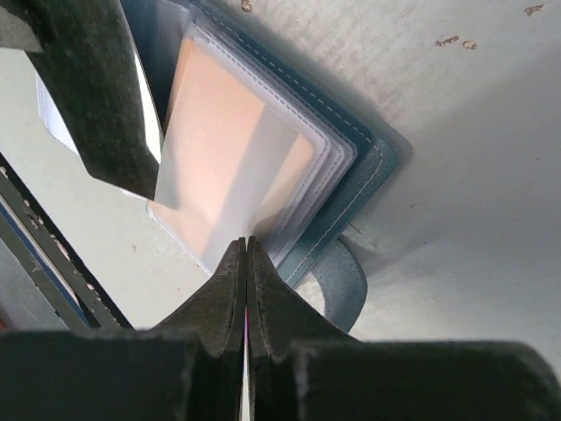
Tell me if the spot at pixel 202,232 is nearer to the camera than 0.34 m. Yes or no? yes
Tell me if the spot at pixel 293,40 is nearer to the camera than 0.06 m. Yes or no? no
Tell me if the spot at pixel 551,119 is nearer to the camera than 0.06 m. Yes or no? no
Tell me if the spot at pixel 217,144 is nearer to the camera than 0.3 m. Yes or no? yes
